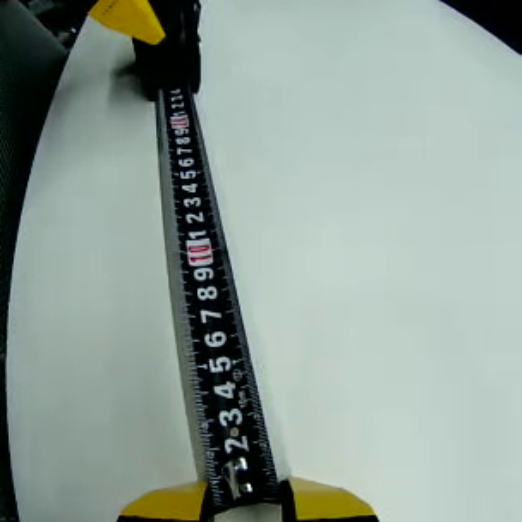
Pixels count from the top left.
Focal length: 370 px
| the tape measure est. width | 2.6 centimetres |
